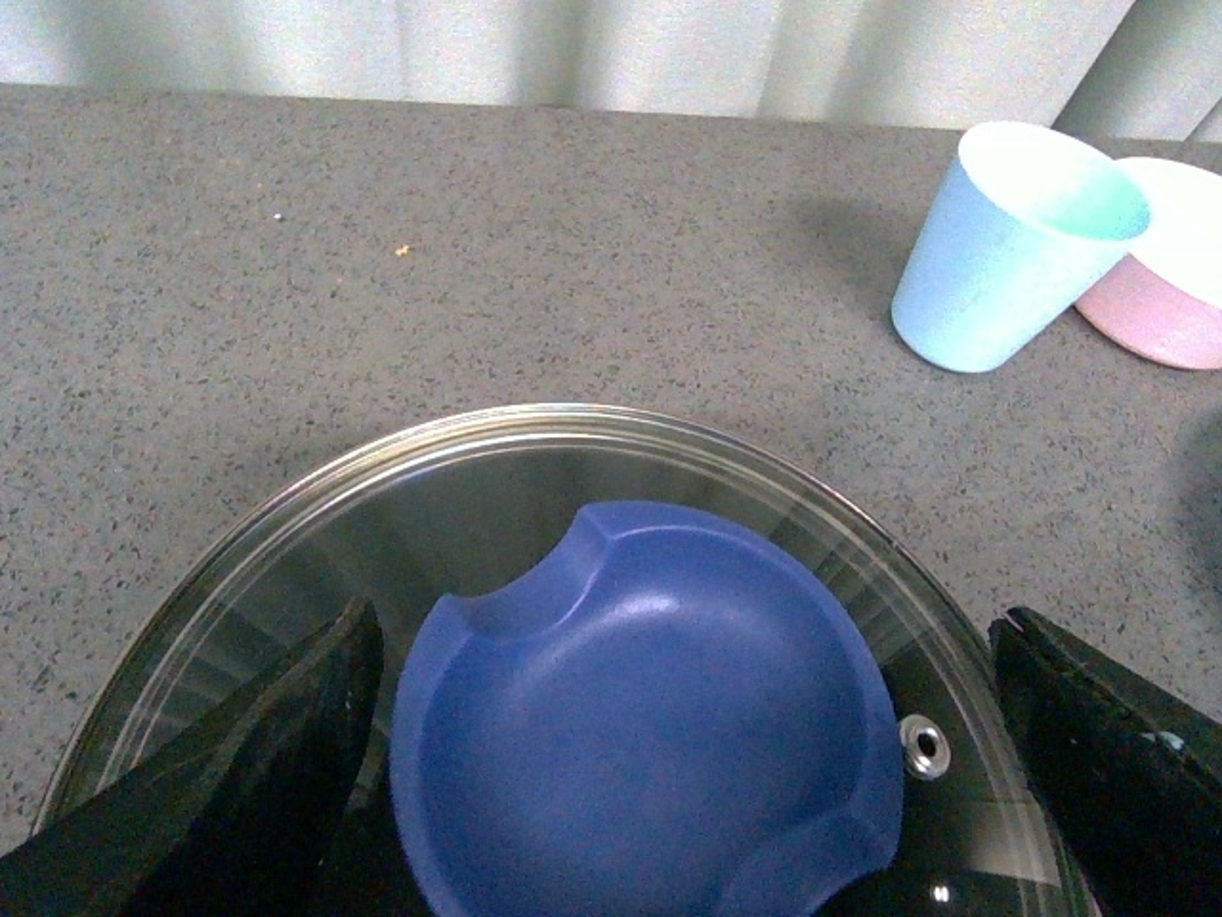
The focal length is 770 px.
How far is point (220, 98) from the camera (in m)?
0.37
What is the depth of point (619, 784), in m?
0.09
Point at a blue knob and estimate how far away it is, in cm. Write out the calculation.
Location: (638, 715)
Endpoints: (394, 708), (892, 708)
Apparent size = 892 − 394 = 498 px
True size ≈ 5.8 cm
Distance from the camera = focal length × true size ÷ apparent size = 770 × 5.8 ÷ 498 = 9.0 cm
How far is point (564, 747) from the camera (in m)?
0.09
